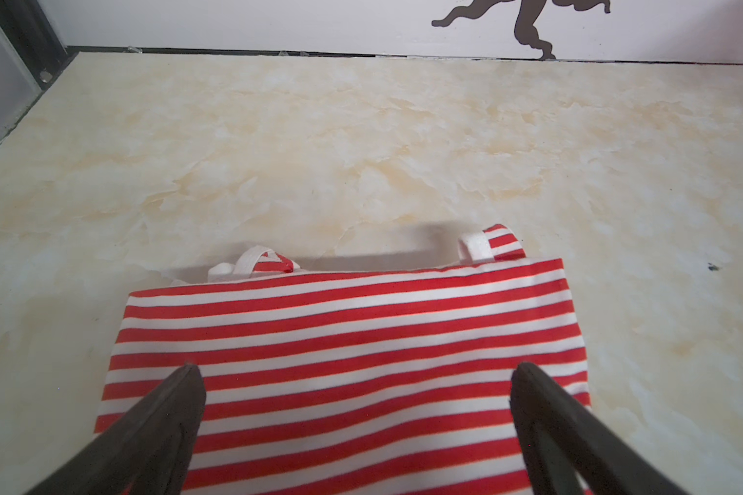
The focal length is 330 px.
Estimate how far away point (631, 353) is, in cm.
19.5
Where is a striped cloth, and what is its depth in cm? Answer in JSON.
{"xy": [356, 369], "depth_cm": 15.2}
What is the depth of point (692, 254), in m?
0.249
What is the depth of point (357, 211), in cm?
24.9
